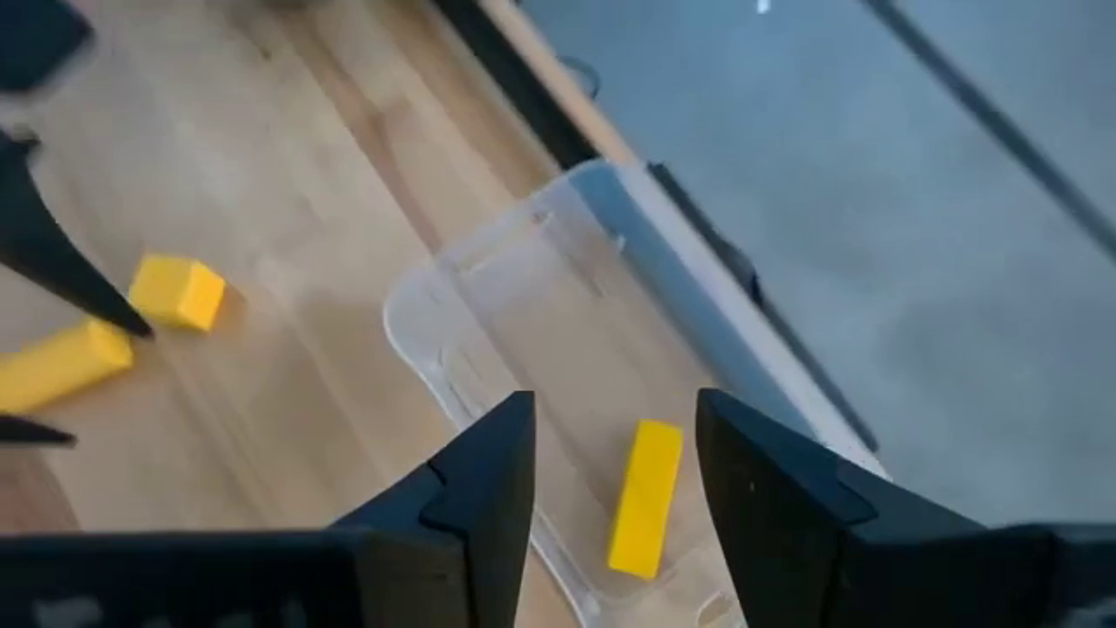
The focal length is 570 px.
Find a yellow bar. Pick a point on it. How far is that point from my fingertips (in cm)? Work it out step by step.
Where the fingertips would meet: at (624, 411), depth ≈ 10.9 cm
Yellow bar: at (644, 498), depth ≈ 28.8 cm
Forward = object depth - fingertip depth = 28.8 - 10.9 = 17.9 cm
Right of the fingertips ≈ 2.7 cm
Down from the fingertips ≈ 7.4 cm
Total distance = sqrt(forward^2 + right^2 + down^2) = sqrt(17.9^2 + 2.7^2 + 7.4^2) = 19.6 cm
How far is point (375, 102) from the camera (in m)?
0.362
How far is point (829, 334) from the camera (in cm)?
126.0
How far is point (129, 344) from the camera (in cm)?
30.9
